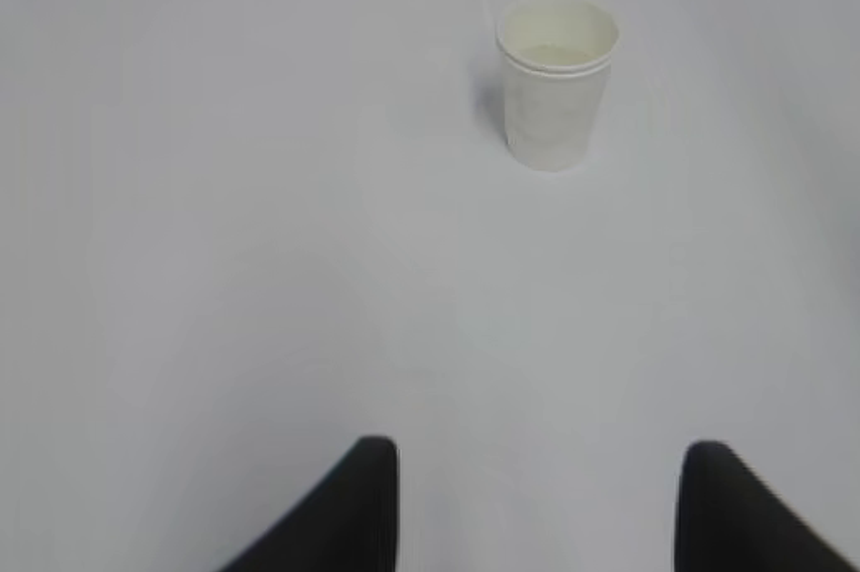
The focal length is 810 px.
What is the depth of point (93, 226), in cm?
44.5
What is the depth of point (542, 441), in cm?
37.4
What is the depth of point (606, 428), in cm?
38.0
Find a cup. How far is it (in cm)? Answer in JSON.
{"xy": [555, 37], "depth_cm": 48.9}
